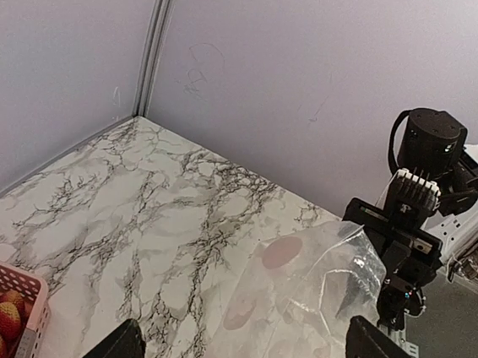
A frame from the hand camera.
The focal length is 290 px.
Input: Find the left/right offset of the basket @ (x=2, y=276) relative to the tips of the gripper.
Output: Left 300mm.
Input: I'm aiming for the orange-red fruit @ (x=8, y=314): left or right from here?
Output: Left.
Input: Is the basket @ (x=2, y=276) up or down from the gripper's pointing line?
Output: Down.
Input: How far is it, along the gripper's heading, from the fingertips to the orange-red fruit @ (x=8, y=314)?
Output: 63mm.
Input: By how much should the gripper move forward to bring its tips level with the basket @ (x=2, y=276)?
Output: 124mm.
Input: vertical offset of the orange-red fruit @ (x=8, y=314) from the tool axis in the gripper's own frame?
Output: Down 109mm.
